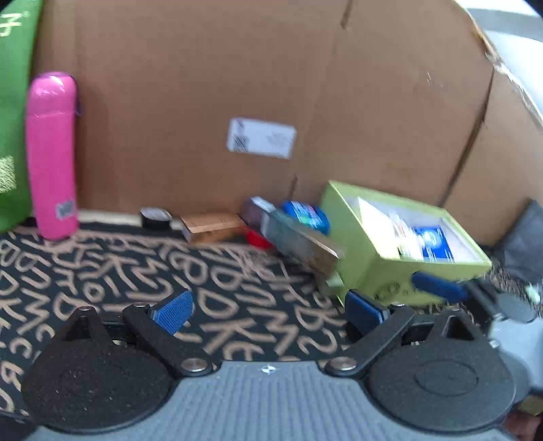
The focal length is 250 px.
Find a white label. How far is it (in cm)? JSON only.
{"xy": [255, 136], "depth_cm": 29.6}
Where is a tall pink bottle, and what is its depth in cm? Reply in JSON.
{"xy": [57, 199], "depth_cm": 22.0}
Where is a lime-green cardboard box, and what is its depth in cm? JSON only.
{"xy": [383, 279], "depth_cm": 24.6}
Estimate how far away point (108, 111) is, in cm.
23.8
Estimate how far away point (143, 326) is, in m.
0.077
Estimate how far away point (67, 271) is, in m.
0.208
